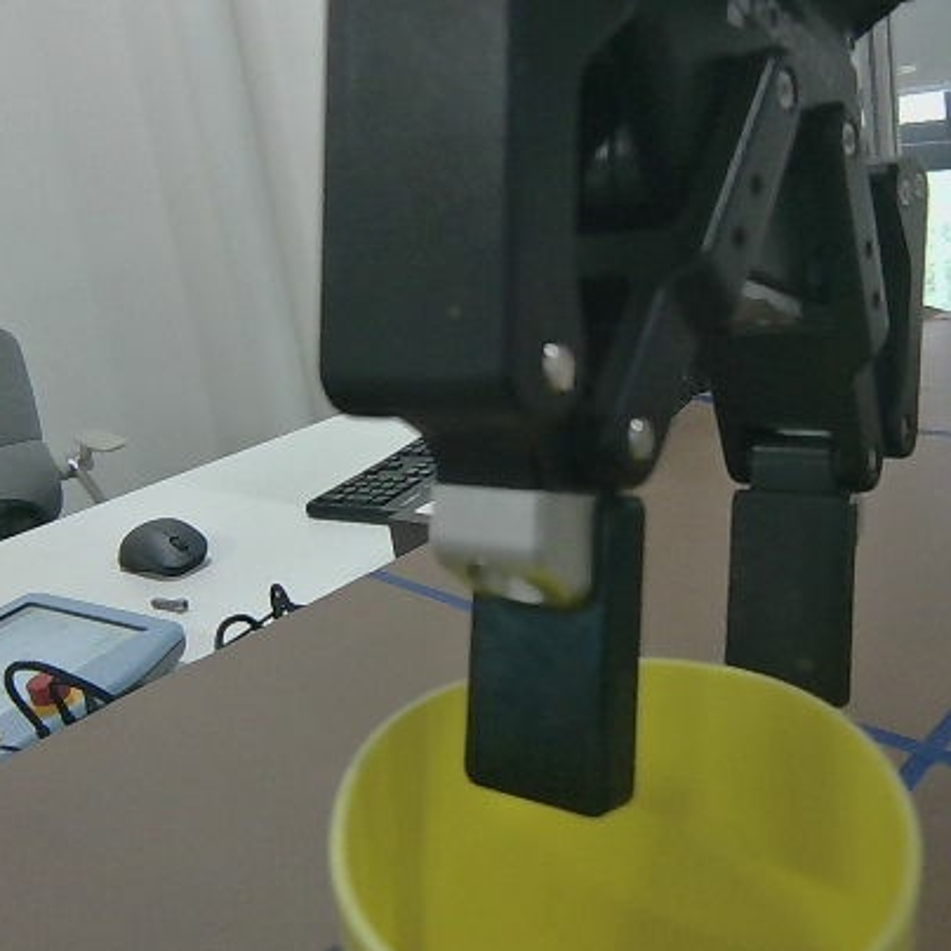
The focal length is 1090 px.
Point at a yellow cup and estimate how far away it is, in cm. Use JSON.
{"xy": [766, 841], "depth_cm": 16.0}
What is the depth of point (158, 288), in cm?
250.4
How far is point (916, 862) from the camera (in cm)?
12.7
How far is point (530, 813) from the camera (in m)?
0.164
